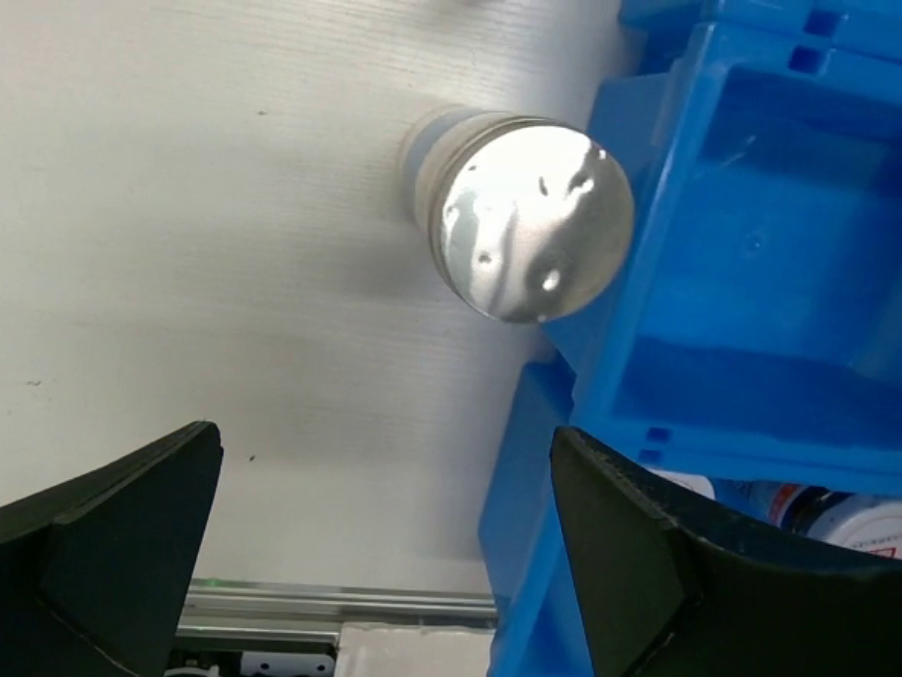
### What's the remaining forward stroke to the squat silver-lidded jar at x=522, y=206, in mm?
~59 millimetres

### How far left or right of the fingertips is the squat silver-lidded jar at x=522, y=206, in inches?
right 1.5 inches

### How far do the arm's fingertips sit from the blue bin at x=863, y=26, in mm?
~200 millimetres

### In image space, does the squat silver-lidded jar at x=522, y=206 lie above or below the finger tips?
above

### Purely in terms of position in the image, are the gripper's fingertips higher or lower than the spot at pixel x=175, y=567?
higher

